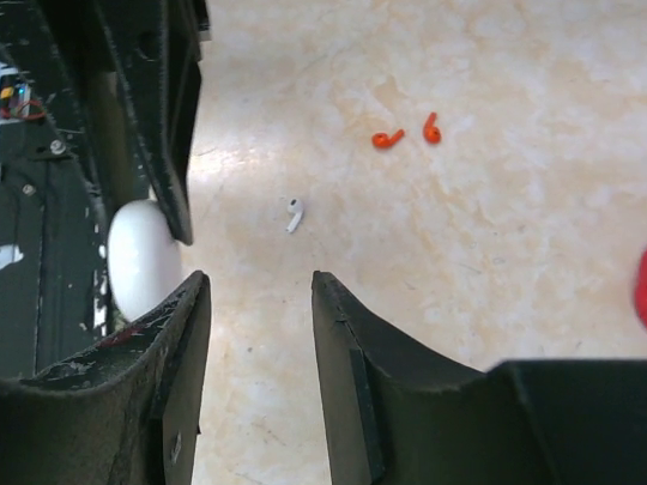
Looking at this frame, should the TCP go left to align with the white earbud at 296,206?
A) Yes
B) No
B
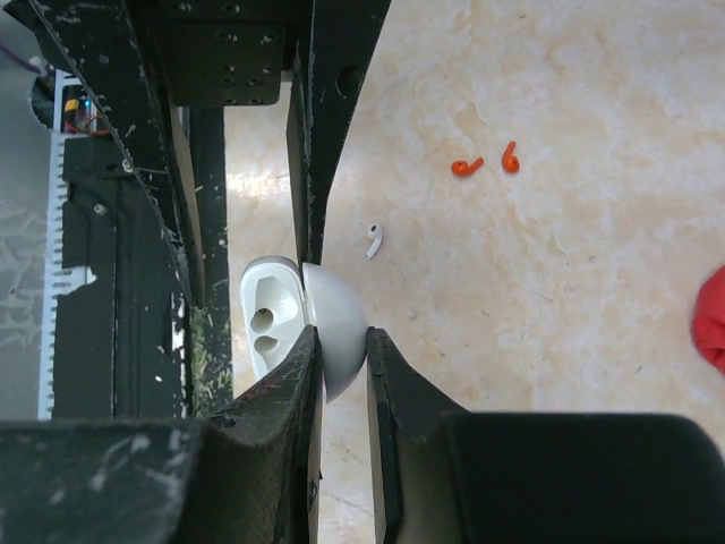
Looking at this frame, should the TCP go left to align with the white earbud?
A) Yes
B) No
B
